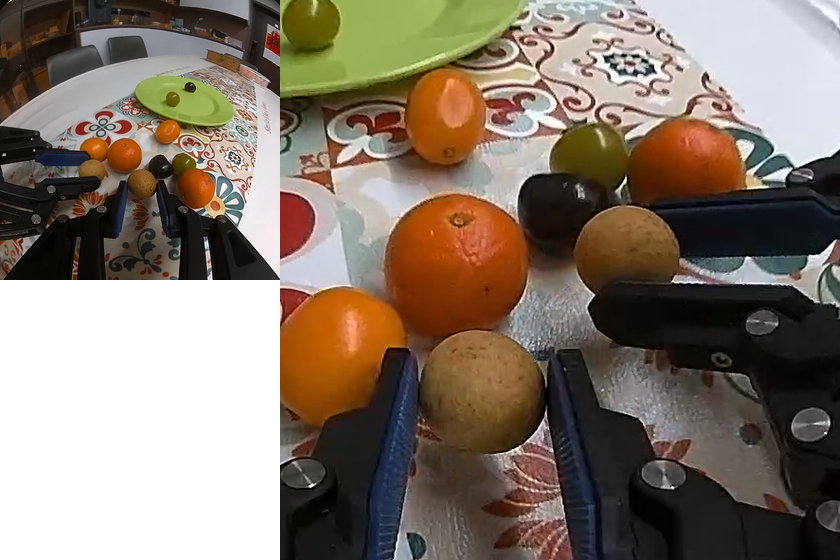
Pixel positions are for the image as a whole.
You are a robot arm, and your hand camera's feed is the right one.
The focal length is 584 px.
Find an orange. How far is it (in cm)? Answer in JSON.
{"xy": [338, 357], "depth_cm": 13.3}
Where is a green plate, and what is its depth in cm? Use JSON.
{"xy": [395, 20], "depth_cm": 28.6}
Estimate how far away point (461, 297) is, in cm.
14.8
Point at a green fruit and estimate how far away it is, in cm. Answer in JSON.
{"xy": [311, 22], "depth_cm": 24.7}
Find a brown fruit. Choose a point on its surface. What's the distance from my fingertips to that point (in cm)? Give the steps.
Where the fingertips would meet: at (480, 369), depth ≈ 13.1 cm
Brown fruit: at (482, 391), depth ≈ 11.6 cm
Ahead = object depth − fingertip depth = 11.6 − 13.1 = -1.5 cm
Right of the fingertips ≈ 0.0 cm
Down from the fingertips ≈ 0.1 cm
Total distance = √(ahead² + right² + down²) = √((-1.5)² + 0.0² + 0.1²) = 1.5 cm
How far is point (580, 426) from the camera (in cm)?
9.5
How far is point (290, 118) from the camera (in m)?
0.233
